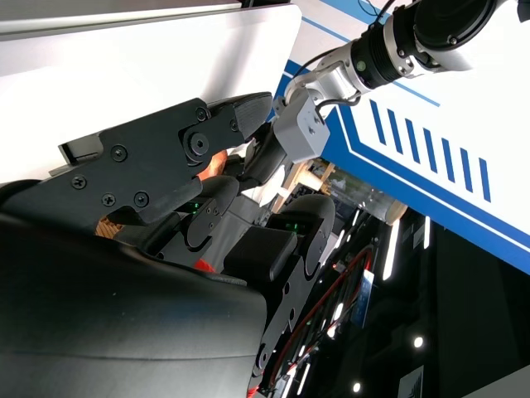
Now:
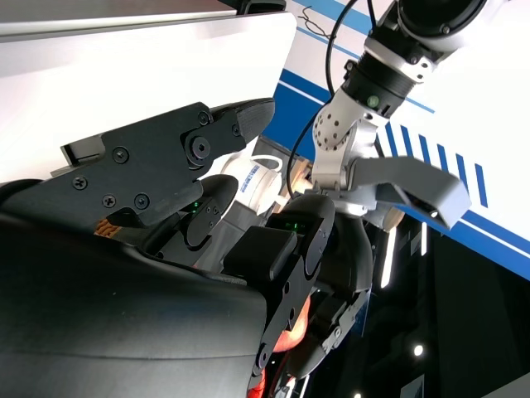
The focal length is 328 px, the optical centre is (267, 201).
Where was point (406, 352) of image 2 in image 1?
[406, 344]
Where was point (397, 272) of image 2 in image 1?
[399, 264]
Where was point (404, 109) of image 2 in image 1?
[409, 102]
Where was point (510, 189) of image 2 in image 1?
[514, 184]
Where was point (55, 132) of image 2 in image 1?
[60, 127]
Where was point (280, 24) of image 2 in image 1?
[285, 16]
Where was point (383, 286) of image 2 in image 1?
[384, 278]
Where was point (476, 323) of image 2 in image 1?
[477, 316]
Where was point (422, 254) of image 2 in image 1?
[425, 247]
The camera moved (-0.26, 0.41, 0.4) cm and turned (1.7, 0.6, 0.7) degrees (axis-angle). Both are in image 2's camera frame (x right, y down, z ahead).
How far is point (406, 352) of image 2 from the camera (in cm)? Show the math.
Same point in image 1: (406, 344)
Lens distortion: small
Corrected for the turn = (406, 344) rotated by (-1.7, -0.6, -0.7) degrees = (406, 353)
Shift in y = 353 - 352 = 1 px, too small to triangulate
Depth: about 303.0 cm
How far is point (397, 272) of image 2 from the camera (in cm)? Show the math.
Same point in image 1: (399, 264)
Lens distortion: small
Corrected for the turn = (399, 264) rotated by (-1.7, -0.6, -0.7) degrees = (397, 272)
Shift in x = 397 - 397 = 0 px, too small to triangulate
Depth: about 402.8 cm
